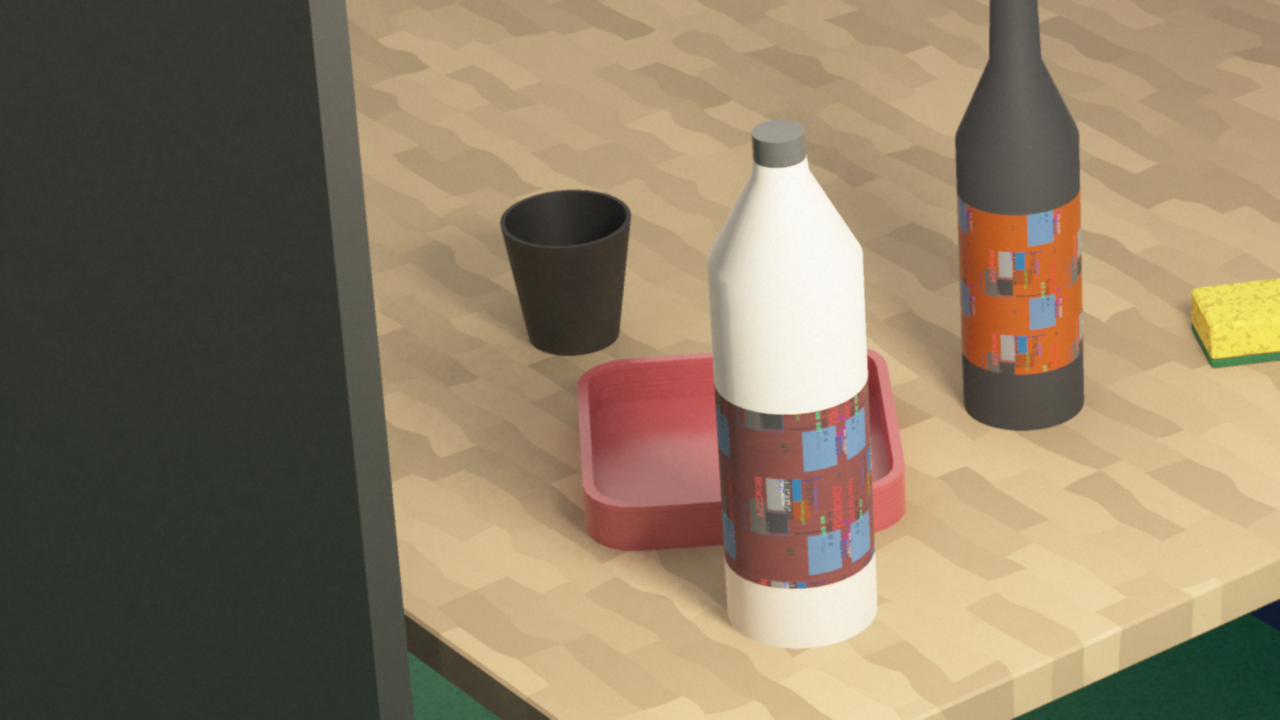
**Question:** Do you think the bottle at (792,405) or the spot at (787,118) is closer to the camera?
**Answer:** the bottle at (792,405)

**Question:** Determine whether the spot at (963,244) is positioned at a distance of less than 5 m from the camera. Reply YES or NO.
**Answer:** YES

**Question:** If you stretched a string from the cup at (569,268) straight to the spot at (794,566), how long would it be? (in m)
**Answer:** around 0.39 m

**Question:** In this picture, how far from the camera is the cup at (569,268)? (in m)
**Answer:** around 3.14 m

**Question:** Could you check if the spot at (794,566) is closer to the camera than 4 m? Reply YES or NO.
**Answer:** YES

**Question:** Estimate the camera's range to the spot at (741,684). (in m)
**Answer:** around 2.81 m

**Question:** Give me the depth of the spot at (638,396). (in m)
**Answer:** around 3.11 m

